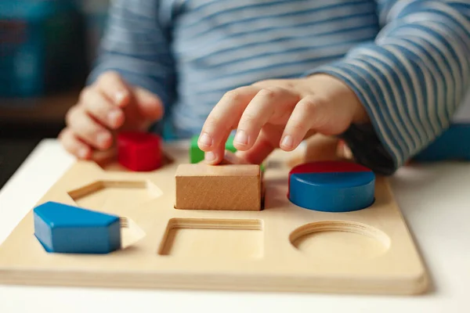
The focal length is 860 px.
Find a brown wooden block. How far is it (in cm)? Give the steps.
Pixel: (218, 187)
Edge pixels: (176, 186), (261, 188)
Span in pixels = sqrt((261 - 176)^2 + (188 - 186)^2) = 85 px
True span: about 5.6 cm
Depth = focal length * true span / span in pixels = 860 * 5.6 / 85 = 56.7 cm
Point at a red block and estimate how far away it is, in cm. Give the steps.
Pixel: (139, 151)
Edge pixels: (117, 142), (161, 159)
Span in pixels = sqrt((161 - 117)^2 + (159 - 142)^2) = 47 px
True span: about 3.7 cm
Depth = focal length * true span / span in pixels = 860 * 3.7 / 47 = 67.7 cm
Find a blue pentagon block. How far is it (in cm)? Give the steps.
Pixel: (76, 229)
Edge pixels: (34, 222), (120, 237)
Span in pixels = sqrt((120 - 34)^2 + (237 - 222)^2) = 87 px
True span: about 5.2 cm
Depth = focal length * true span / span in pixels = 860 * 5.2 / 87 = 51.4 cm
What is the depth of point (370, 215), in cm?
57.3
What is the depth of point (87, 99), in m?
0.74
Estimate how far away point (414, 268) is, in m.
0.50
